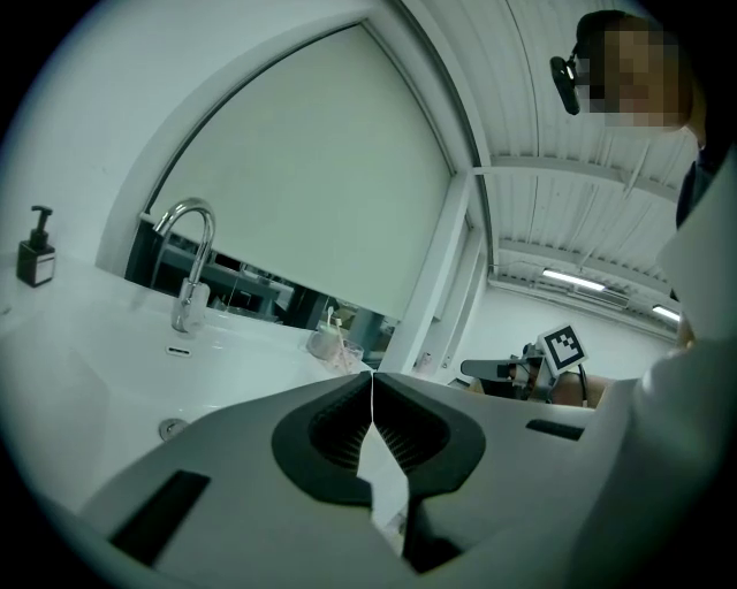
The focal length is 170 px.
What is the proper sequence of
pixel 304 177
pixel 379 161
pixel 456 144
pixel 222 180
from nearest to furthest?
pixel 222 180 → pixel 304 177 → pixel 379 161 → pixel 456 144

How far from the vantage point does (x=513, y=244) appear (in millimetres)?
2493

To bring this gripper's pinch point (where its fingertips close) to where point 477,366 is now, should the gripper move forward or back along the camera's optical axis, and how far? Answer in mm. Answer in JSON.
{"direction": "forward", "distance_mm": 136}

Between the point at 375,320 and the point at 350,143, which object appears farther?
the point at 375,320

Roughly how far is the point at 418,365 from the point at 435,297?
109.2 centimetres

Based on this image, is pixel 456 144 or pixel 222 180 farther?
pixel 456 144

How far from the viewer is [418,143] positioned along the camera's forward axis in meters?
1.024

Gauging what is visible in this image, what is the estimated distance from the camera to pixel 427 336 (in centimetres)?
220.3

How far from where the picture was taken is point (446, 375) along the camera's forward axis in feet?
7.027

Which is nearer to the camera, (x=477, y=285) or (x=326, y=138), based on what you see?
(x=326, y=138)

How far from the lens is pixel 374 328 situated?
167.8 centimetres

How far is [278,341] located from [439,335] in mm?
2086

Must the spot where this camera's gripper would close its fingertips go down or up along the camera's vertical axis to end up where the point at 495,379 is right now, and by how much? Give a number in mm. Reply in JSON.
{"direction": "down", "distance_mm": 82}

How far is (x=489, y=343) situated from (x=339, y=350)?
4.220 metres

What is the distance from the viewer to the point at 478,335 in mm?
3618

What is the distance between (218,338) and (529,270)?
4.700 m

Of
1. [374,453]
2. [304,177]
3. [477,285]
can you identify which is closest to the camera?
[374,453]

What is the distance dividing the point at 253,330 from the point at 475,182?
237.3cm

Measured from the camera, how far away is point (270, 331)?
1.508 feet

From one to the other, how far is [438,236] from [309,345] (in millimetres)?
1411

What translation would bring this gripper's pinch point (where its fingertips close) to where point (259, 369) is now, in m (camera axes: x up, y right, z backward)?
(-0.111, -0.242, -0.209)

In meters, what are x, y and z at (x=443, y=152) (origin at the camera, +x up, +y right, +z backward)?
(1.331, 0.703, -1.296)

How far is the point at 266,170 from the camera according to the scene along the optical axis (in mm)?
480

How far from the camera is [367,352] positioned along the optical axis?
169.7cm

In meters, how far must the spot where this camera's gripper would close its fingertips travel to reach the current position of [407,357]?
1.324

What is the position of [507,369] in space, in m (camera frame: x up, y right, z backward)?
(-0.120, 0.215, -0.216)

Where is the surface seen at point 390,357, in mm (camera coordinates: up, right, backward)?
(-528, 179, -1375)
